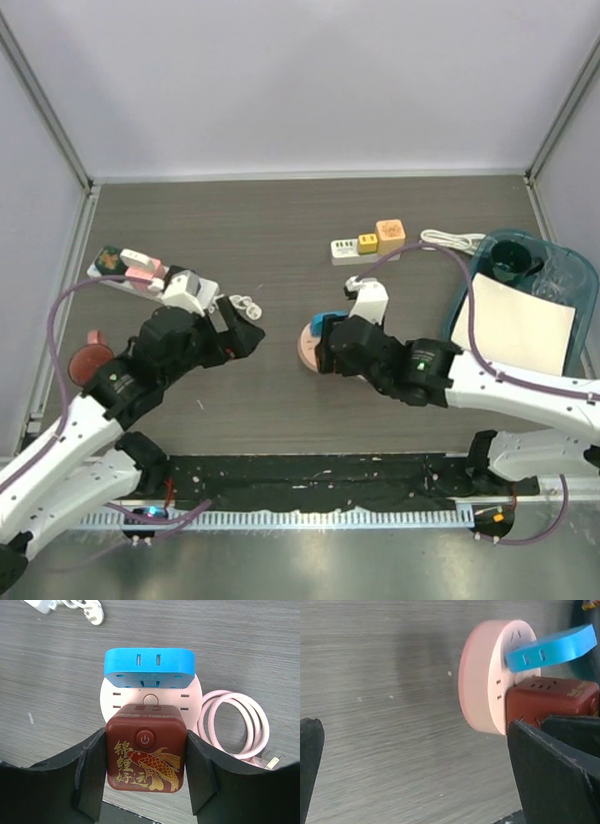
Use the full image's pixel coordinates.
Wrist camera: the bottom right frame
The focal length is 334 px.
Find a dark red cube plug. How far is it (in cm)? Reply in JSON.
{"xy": [552, 703], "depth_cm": 24.0}
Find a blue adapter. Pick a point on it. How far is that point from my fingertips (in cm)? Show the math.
Where the fingertips would meet: at (414, 727), depth ≈ 14.9 cm
Blue adapter: at (548, 647), depth ≈ 22.5 cm
Forward = object depth − fingertip depth = 22.5 − 14.9 = 7.6 cm
Right of the fingertips ≈ 8.9 cm
Down from the fingertips ≈ -4.5 cm
Total distance = √(forward² + right² + down²) = √(7.6² + 8.9² + (-4.5)²) = 12.5 cm
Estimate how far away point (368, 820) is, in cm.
31.3
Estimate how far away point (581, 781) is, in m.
0.08
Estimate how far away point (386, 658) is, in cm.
33.0
